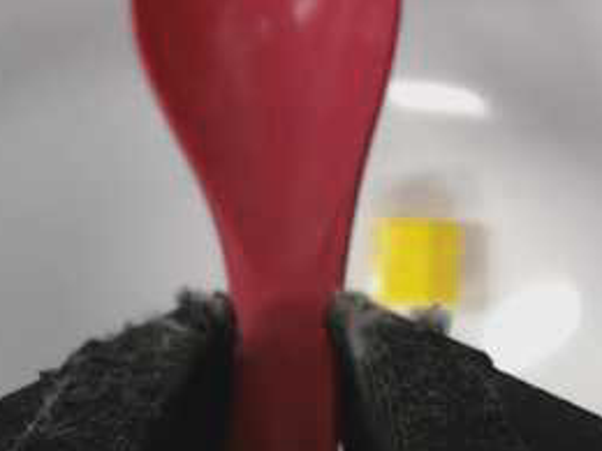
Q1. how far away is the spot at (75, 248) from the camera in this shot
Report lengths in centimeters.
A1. 26.3

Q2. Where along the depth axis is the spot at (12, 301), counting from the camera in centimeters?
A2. 25.7

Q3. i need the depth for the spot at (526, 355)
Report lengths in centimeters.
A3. 25.4

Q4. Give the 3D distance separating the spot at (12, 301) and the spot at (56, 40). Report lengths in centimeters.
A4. 4.5

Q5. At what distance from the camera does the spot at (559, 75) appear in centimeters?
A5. 24.7

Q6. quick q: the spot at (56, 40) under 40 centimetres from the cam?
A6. yes

